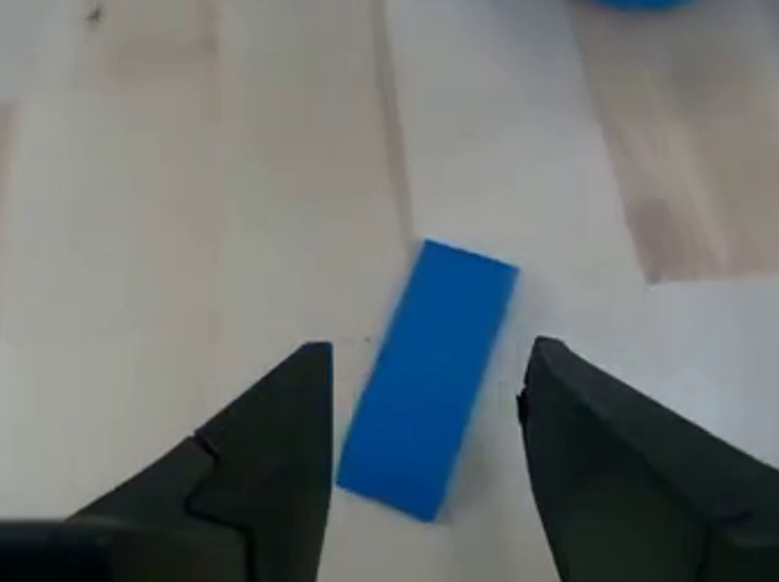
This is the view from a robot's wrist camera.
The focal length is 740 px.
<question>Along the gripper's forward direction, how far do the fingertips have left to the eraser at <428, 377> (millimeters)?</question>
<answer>24</answer>
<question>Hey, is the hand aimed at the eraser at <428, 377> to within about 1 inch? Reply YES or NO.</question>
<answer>YES</answer>
